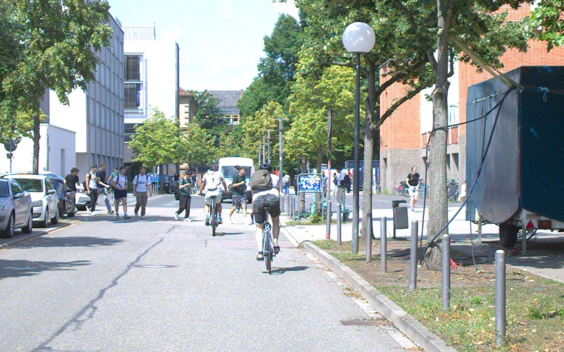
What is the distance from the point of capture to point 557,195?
69.6 ft

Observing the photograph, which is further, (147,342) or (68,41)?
(68,41)

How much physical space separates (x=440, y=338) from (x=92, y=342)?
3110 mm

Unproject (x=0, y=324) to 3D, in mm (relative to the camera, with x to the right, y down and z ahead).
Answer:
(-2848, 1496, 13418)

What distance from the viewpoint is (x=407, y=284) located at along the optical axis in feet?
56.3

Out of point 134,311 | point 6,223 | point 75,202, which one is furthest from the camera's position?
point 75,202

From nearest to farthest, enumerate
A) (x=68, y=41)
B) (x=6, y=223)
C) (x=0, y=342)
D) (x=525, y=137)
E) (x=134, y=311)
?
(x=0, y=342)
(x=134, y=311)
(x=525, y=137)
(x=6, y=223)
(x=68, y=41)

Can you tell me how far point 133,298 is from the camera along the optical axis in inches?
644

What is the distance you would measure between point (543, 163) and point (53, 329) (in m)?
10.5

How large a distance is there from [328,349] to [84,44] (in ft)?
99.1

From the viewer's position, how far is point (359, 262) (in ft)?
68.9

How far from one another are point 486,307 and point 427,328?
66.3 inches

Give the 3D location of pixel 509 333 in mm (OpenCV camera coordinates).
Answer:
(1786, 1235, 10521)

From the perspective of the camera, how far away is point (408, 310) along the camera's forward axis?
1403cm

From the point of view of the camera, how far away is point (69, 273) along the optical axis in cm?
2051

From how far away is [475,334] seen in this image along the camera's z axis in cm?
1119

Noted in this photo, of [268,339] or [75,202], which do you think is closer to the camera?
[268,339]

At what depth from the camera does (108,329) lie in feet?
42.8

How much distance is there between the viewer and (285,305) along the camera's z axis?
15.5 metres

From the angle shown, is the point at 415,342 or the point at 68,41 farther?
the point at 68,41

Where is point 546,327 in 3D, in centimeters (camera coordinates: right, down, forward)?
(239, 137, 1211)

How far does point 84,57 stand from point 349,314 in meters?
27.6

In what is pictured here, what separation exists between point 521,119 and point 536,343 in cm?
1160
